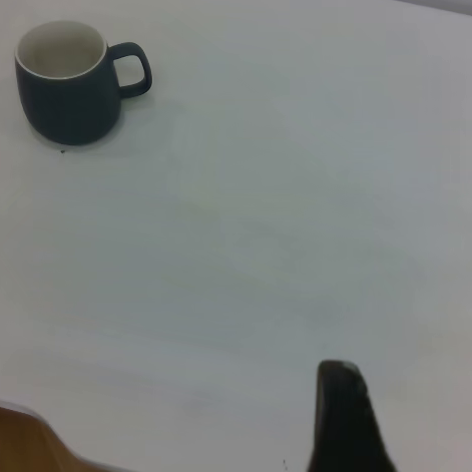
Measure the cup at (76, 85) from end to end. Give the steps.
True size ≈ 10.9 cm
Endpoints: (55, 140), (97, 31)
Size in pixels = √((97 - 55)² + (140 - 31)²) = 117 px
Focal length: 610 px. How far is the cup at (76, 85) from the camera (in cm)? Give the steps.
Depth = focal length · true size / size in pixels = 610 · 10.9 / 117 = 56.8 cm
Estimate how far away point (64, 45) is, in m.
0.566
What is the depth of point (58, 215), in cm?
55.3
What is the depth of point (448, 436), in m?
0.464
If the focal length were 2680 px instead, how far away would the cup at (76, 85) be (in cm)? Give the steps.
Depth = focal length · true size / size in pixels = 2680 · 10.9 / 117 = 249.7 cm
